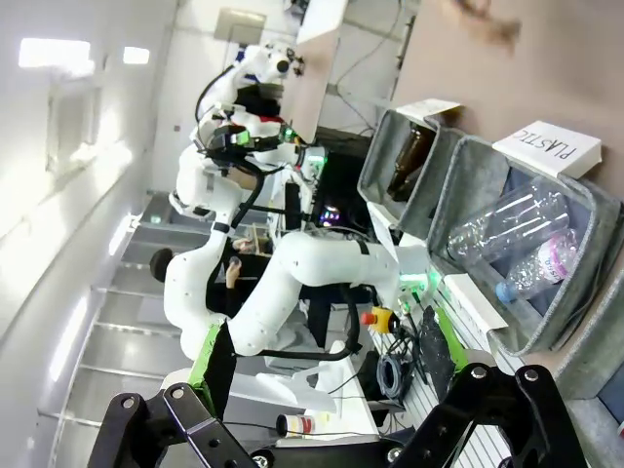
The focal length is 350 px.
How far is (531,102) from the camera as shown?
0.47 meters

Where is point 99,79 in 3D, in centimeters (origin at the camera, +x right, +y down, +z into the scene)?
(-187.8, -142.7, 253.3)

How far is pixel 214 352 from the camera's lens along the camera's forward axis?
12.1 centimetres

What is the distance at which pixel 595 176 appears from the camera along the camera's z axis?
1.177 ft

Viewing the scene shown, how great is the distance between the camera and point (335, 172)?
1894 mm

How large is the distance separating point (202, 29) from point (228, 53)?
1.831 ft

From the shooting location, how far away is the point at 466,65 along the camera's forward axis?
633mm

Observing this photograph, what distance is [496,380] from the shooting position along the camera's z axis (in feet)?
0.30

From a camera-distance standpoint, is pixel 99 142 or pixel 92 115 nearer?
pixel 92 115

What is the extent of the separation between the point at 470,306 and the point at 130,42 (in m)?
3.95

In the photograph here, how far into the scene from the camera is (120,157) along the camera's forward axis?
3.59 metres

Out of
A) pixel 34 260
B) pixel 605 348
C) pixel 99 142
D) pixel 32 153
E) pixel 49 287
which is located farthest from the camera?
pixel 99 142

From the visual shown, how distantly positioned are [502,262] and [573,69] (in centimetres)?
32.9

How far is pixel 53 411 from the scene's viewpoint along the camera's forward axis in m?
2.03

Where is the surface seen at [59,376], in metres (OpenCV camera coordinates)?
(-2.092, 1.131, 2.275)

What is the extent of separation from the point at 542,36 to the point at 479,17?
0.20m

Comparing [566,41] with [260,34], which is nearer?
[566,41]

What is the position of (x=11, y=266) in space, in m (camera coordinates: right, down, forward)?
(-1.834, 0.159, 1.608)

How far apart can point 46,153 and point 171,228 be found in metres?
2.93

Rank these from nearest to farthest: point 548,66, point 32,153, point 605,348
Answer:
point 605,348
point 548,66
point 32,153

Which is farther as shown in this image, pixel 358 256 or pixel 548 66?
pixel 358 256

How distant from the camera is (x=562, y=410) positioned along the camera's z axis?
71 millimetres

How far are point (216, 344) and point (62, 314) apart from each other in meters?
3.19
